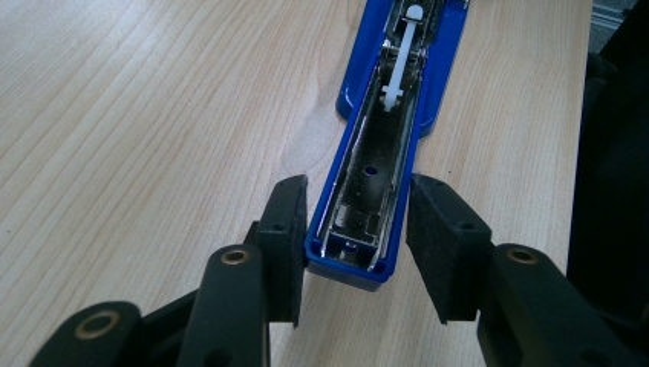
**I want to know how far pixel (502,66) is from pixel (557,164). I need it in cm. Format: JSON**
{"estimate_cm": 6.2}

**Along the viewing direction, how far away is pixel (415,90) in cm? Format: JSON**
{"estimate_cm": 11.3}

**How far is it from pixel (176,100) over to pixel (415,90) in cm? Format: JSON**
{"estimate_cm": 12.3}

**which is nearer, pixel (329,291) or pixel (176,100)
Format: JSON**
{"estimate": "pixel (329,291)"}

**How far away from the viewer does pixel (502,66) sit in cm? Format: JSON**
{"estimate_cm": 18.3}

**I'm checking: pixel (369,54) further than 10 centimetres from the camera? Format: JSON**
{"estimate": true}

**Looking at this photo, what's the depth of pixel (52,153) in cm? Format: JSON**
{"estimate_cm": 15.9}

